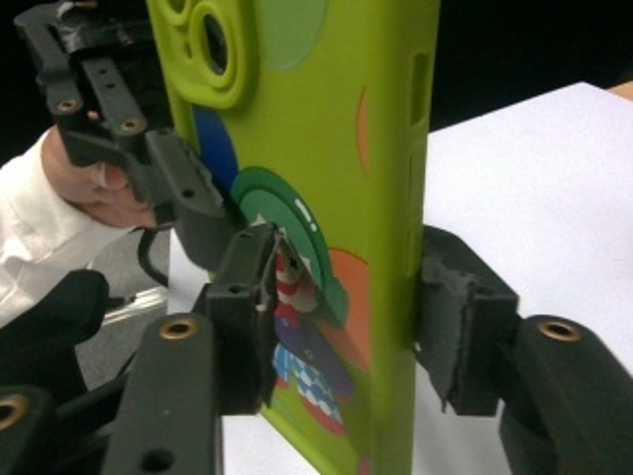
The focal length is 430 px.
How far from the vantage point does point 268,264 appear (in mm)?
79

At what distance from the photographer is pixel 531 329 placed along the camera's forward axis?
69 mm

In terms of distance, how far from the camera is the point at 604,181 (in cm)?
37.4

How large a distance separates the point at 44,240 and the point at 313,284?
20.1 centimetres

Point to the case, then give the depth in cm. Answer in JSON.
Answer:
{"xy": [327, 149], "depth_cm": 8.0}

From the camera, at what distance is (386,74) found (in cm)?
6.6

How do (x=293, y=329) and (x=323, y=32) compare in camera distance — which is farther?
(x=293, y=329)

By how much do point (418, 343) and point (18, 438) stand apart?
0.066 m

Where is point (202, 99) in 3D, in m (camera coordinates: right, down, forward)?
(-0.027, -0.033, 0.101)

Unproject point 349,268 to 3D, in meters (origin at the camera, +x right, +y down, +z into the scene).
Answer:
(0.007, 0.006, 0.088)

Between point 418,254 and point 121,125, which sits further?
point 121,125

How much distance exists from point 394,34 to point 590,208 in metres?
0.355

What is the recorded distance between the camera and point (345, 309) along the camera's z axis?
9.4 cm

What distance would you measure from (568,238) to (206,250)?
315 mm

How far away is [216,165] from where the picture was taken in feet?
0.373

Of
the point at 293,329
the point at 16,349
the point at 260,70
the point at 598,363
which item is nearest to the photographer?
the point at 598,363

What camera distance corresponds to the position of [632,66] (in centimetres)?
123.6

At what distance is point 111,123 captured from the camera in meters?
0.122
